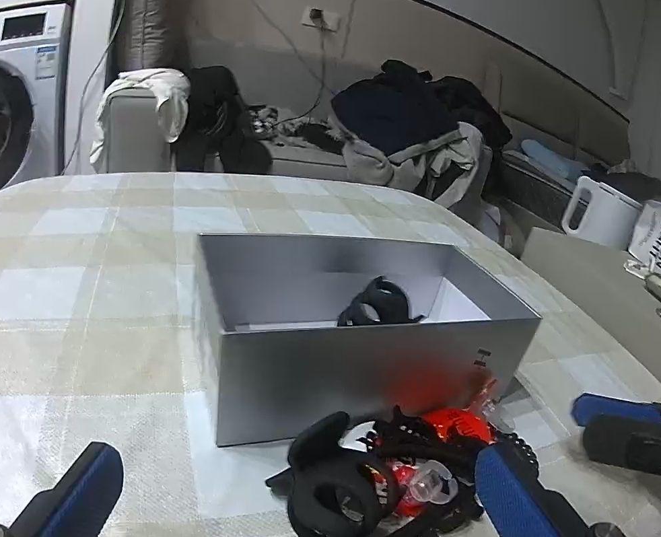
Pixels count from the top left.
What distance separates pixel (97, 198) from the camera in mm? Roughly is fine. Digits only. 431
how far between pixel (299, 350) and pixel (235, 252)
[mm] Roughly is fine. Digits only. 95
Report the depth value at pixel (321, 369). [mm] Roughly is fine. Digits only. 171
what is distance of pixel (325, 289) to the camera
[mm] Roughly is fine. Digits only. 271
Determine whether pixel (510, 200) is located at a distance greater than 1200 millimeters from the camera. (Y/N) Y
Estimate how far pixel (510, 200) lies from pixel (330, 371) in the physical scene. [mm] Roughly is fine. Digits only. 2162
